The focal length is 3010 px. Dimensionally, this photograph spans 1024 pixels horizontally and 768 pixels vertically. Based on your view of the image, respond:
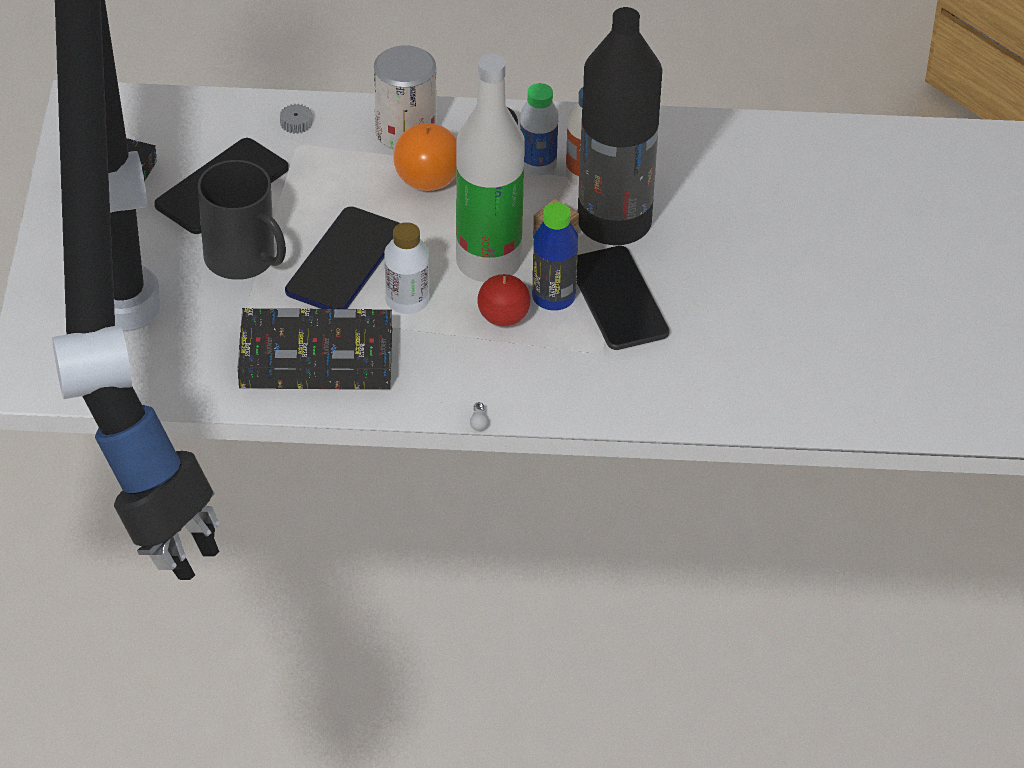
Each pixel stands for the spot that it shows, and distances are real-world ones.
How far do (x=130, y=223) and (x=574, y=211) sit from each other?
52.6 cm

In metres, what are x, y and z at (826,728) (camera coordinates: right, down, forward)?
(0.430, 0.471, 4.120)

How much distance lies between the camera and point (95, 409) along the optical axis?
2.956m

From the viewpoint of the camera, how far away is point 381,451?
4451 millimetres

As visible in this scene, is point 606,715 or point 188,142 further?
point 606,715

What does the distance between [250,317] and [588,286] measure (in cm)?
39.1

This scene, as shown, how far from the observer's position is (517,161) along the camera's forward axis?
335.6 centimetres

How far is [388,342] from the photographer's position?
11.019 feet

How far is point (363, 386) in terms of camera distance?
10.999ft

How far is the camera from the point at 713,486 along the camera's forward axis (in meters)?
4.415

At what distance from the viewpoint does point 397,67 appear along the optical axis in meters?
3.561

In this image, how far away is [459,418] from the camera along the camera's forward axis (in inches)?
131.10

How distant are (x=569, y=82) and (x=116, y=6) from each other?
2.592 feet

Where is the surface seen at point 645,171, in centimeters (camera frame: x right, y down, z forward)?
(15.3, -24.3, 344.9)

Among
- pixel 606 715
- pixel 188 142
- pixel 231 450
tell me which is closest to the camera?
pixel 188 142

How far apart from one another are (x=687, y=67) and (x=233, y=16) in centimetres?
77.6

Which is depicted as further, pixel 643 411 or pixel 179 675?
pixel 179 675

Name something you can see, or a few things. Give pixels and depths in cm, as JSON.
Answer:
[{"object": "can", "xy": [403, 91], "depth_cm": 354.9}]
